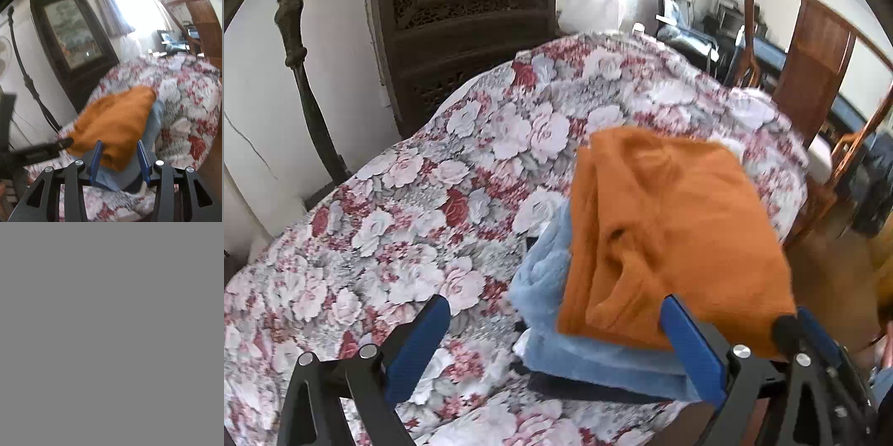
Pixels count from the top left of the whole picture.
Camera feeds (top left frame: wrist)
What is the depth value of the surface at [181, 164]? Use meters. Roughly is fine. Leave out the unit.
=> 0.20
How far back from the lens is the surface at [167, 114]? Use meters. Roughly is fine. Leave out the unit.
=> 0.30
Given the surface at [158, 136] and the surface at [48, 175], return the one closer to the camera.
=> surface at [48, 175]
